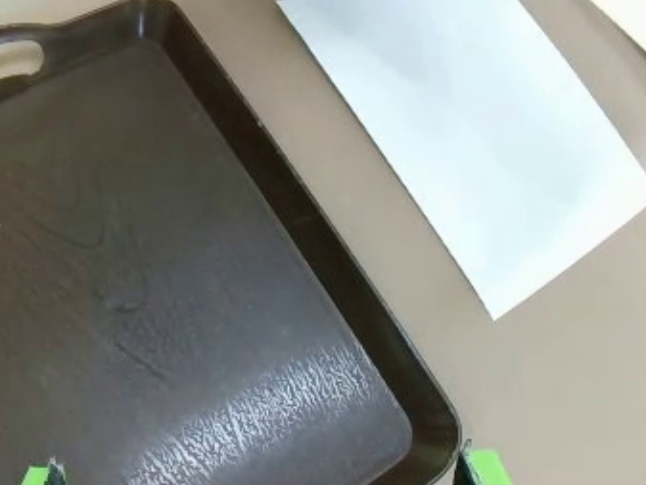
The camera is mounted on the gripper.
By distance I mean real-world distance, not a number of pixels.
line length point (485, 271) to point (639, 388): 15.9 centimeters
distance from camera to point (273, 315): 43.4 centimeters
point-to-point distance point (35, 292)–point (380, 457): 23.8 centimeters
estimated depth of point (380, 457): 41.9 centimeters
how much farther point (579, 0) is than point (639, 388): 14.7 centimeters
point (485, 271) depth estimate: 49.3 centimeters
